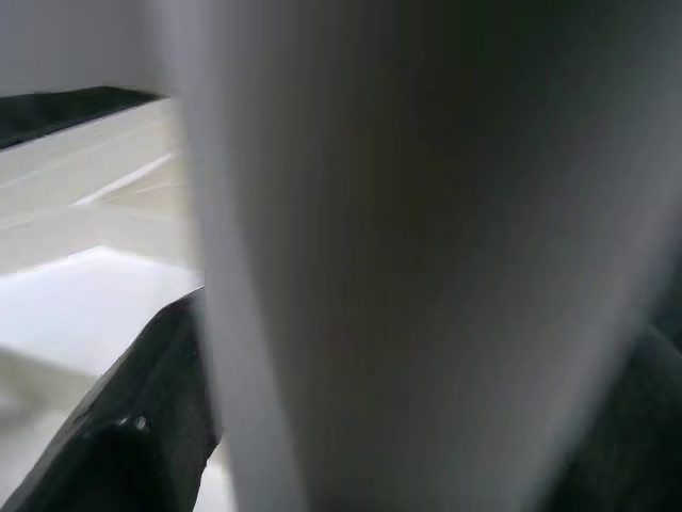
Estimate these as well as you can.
Say the depth of point (44, 266). (in m) Round it. Answer in JSON. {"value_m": 0.28}
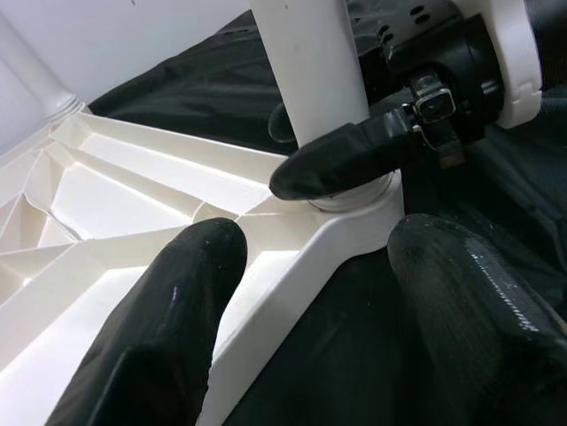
Say the depth of point (475, 315). (in m) Round it. Answer in JSON. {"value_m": 0.06}
